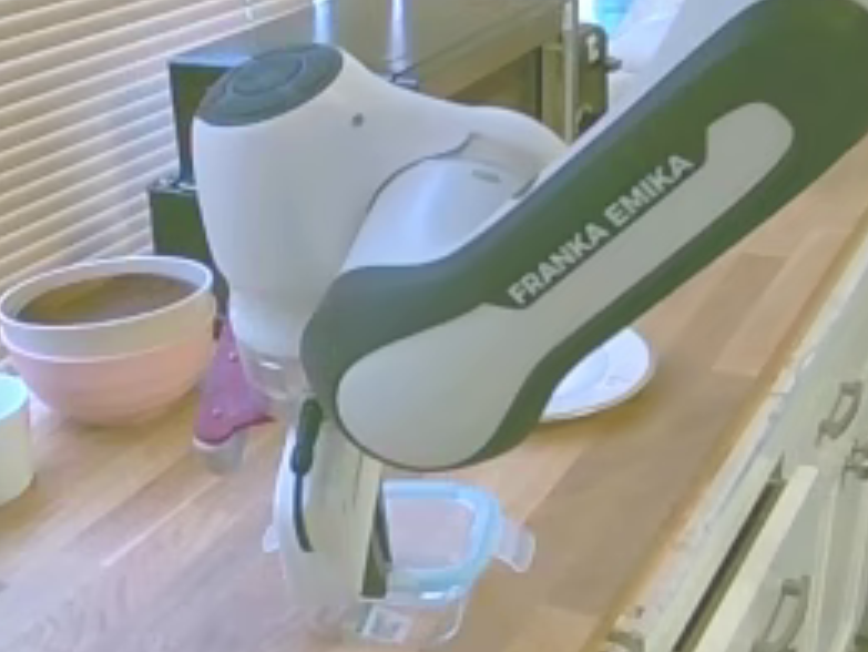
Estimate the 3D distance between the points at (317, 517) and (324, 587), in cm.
4.4
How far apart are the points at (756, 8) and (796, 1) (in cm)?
1.2
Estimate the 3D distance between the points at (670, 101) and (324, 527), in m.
0.287
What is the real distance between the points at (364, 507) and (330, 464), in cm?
6.3
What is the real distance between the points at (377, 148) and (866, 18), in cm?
21.7
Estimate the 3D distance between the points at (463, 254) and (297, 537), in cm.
19.9
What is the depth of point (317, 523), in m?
0.633
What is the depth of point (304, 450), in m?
0.629
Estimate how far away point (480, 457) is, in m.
0.525
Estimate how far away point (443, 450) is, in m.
0.518
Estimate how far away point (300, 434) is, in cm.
63.6
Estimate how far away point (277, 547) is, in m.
0.645
